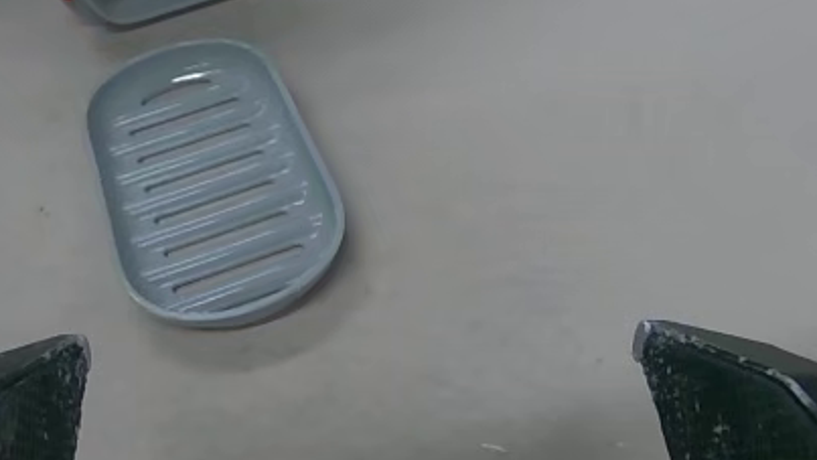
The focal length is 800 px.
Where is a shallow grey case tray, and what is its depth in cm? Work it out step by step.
Pixel: (224, 205)
Edges: (109, 218), (315, 150)
Apparent size = sqrt((315 - 109)**2 + (218 - 150)**2) = 217 px
Real size ~ 5.4 cm
Depth = focal length * real size / apparent size = 800 * 5.4 / 217 = 19.9 cm
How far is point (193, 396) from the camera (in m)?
0.166
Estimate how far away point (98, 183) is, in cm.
20.3
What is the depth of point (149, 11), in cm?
24.9
